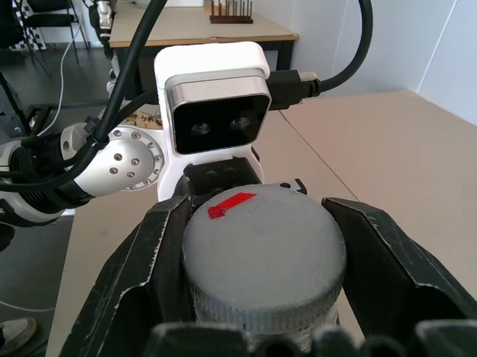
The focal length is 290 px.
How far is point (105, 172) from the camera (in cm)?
20.9
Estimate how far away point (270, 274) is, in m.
0.073
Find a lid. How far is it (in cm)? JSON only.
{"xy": [264, 256], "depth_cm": 7.7}
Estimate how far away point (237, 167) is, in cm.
15.5
